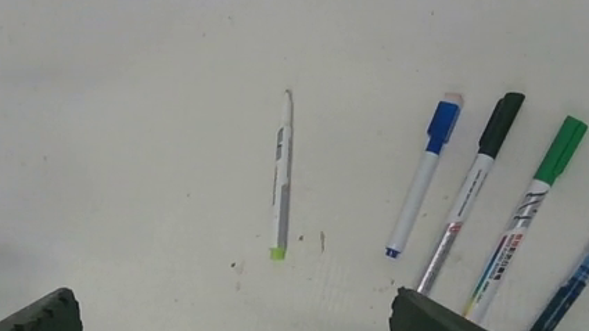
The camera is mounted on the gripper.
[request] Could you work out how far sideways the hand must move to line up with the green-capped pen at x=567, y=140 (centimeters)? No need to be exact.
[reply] 18 cm right
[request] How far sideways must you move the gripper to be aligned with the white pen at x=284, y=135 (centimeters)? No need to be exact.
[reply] 3 cm right
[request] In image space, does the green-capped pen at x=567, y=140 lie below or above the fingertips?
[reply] above
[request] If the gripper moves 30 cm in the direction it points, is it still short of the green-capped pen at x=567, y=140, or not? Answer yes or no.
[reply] no
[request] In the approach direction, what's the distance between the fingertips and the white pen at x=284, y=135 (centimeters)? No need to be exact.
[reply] 23 cm
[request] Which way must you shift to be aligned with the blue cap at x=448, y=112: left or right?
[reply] right
